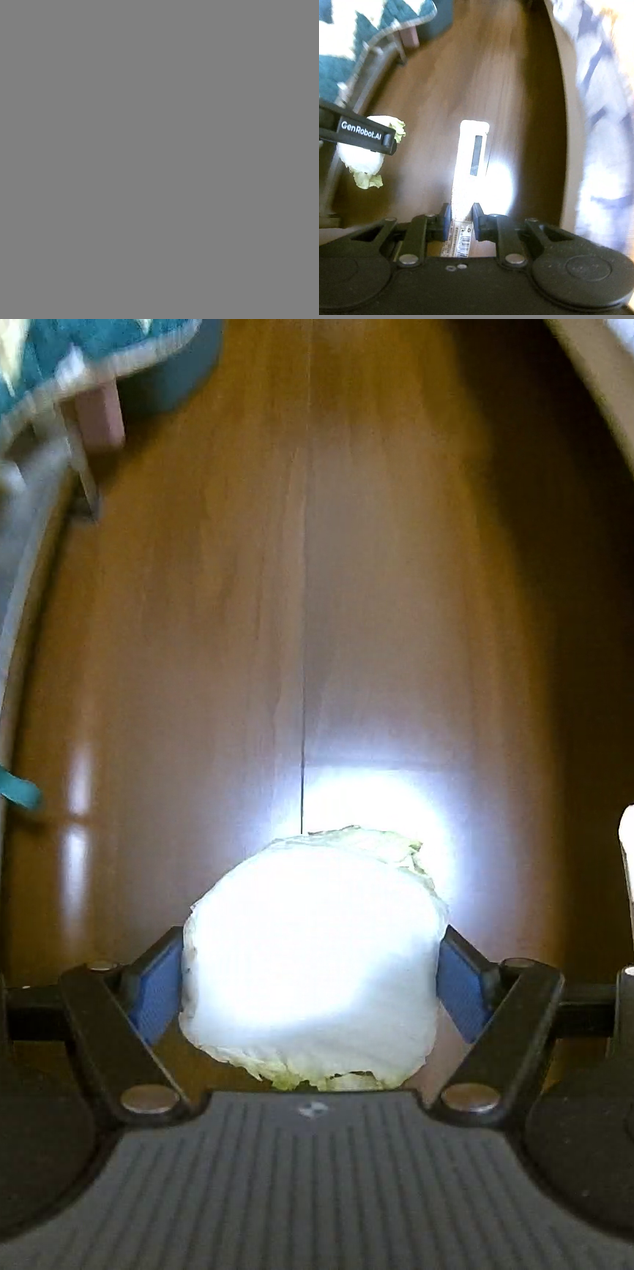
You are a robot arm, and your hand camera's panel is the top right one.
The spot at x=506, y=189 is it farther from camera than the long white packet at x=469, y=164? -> yes
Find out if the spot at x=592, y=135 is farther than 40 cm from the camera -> no
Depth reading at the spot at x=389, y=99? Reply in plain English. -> The spot at x=389, y=99 appears at a camera distance of 51.9 cm.
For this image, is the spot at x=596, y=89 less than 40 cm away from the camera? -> yes
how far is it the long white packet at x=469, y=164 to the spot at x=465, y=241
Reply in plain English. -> Taking depth into account, the long white packet at x=469, y=164 and the spot at x=465, y=241 are 6.5 cm apart.
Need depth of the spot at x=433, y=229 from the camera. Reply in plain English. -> From the viewpoint of this photo, the spot at x=433, y=229 is 8.9 cm away.
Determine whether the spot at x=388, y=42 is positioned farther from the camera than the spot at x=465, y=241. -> yes
